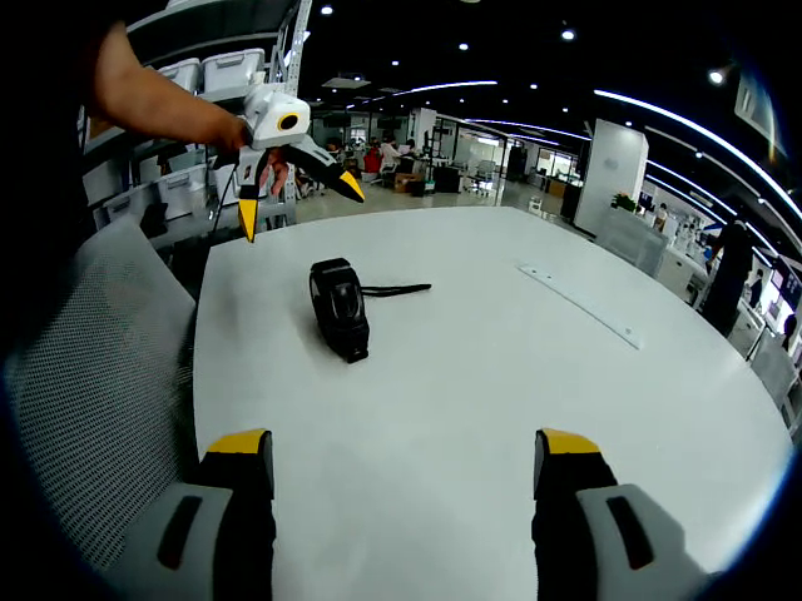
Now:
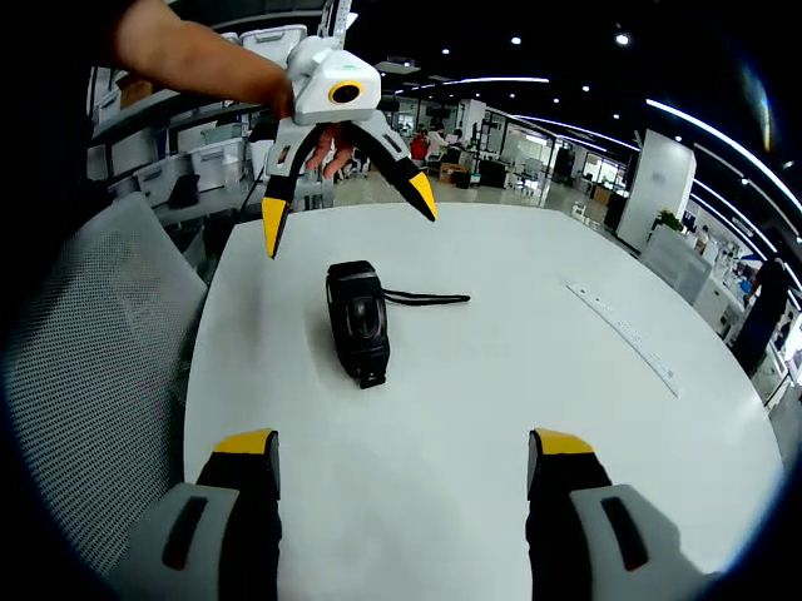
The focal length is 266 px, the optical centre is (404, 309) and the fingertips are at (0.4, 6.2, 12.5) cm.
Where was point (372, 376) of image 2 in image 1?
[357, 351]
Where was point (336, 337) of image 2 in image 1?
[321, 326]
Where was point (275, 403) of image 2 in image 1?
[272, 392]
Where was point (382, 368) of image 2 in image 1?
[365, 343]
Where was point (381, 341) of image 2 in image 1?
[361, 320]
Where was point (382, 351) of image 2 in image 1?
[363, 328]
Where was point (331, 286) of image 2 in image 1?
[315, 280]
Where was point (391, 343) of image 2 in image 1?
[369, 324]
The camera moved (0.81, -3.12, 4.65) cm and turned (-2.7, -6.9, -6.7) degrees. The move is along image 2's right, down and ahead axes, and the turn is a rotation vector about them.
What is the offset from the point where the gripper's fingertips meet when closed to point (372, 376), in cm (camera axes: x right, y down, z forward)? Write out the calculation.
In image 1: (357, 351)
Lens distortion: small
Without the rotation = (357, 351) rotated by (2.7, 6.9, 6.7) degrees = (386, 334)
Parallax in y = 334 − 376 = -42 px
Pixels from centre = 334 − 309 = 25 px
Depth = (focal length × move down − pixels from centre × move ahead) / parallax = (266 × (-3.12) − 25 × 4.65) / (-42) = (-829.92 − 116.25) / (-42) = -946.17 / (-42) = 22.5 cm
Right of the camera ≈ -2.8 cm
Down from the camera ≈ 5.8 cm
From the fingertips = (right, down, depth) − fingertips = (-2.8, 5.8, 22.5) − (0.4, 6.2, 12.5) = (-3.2, -0.4, 10.0) cm
If I closed now, would that point be between the fingertips? no
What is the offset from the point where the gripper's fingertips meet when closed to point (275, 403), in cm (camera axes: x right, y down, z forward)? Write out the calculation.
In image 1: (272, 392)
Lens distortion: too large to triangulate
Depth by eye ≈ 20.1 cm
Right of the camera ≈ -11.3 cm
Down from the camera ≈ 8.2 cm
From the fingertips = (right, down, depth) − fingertips = (-11.3, 8.2, 20.1) − (0.4, 6.2, 12.5) = (-11.7, 2.0, 7.6) cm
If I closed now, would that point be between the fingertips? no
